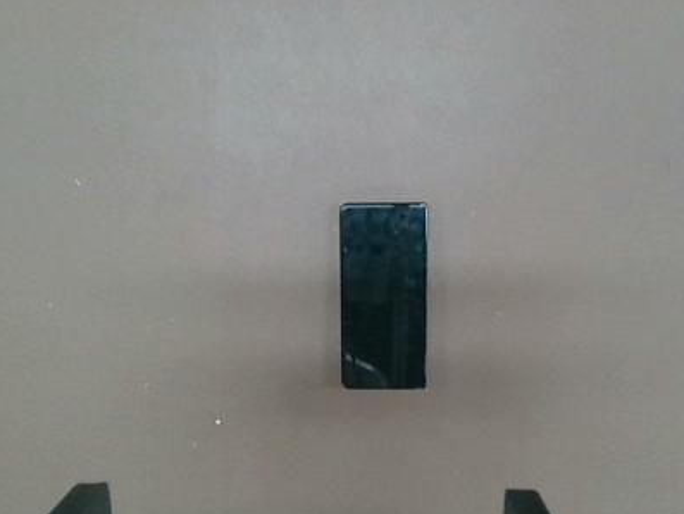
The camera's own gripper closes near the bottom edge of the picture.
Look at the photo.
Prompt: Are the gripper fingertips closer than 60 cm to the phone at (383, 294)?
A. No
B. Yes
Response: B

